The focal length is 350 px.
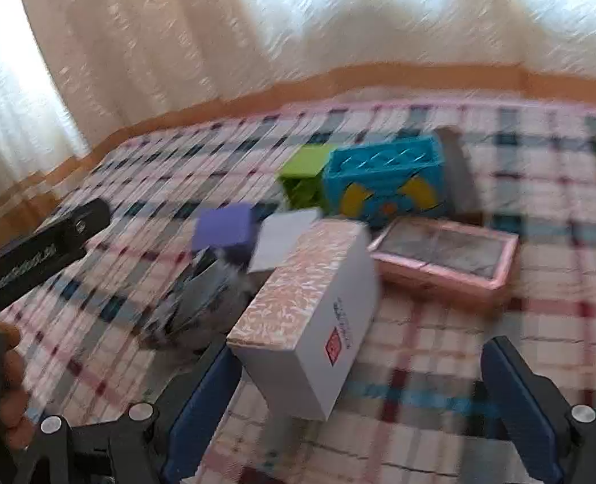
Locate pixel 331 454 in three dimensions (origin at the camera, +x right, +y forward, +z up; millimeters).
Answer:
(10, 119, -83)

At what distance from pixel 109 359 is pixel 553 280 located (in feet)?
0.857

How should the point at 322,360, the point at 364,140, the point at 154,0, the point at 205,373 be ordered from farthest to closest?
the point at 154,0 > the point at 364,140 > the point at 322,360 > the point at 205,373

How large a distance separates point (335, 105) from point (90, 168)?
0.514 metres

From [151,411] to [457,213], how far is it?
0.160 metres

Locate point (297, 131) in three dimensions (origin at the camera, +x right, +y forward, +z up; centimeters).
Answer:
(-0.3, 34.5, 11.2)

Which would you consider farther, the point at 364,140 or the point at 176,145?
the point at 176,145

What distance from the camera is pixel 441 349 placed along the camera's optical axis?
13.6cm

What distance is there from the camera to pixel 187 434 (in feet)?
0.235

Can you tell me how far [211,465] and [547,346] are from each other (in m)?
0.156

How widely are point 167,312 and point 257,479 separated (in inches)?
3.48

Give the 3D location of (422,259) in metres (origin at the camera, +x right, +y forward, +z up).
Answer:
(0.058, 0.156, -0.008)

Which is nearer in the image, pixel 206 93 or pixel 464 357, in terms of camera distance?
pixel 464 357

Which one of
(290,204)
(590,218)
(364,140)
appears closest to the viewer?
(590,218)

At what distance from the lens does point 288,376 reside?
0.341 feet

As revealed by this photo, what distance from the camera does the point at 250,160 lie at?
12.88 inches

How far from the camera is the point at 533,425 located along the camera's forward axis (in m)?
0.061

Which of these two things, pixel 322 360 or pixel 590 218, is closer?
pixel 322 360

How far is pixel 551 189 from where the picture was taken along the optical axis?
0.181m

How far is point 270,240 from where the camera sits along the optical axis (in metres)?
0.196

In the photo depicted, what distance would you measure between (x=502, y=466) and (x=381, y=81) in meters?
0.373

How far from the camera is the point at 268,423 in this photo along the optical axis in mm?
137

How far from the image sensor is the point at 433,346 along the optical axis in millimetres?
139
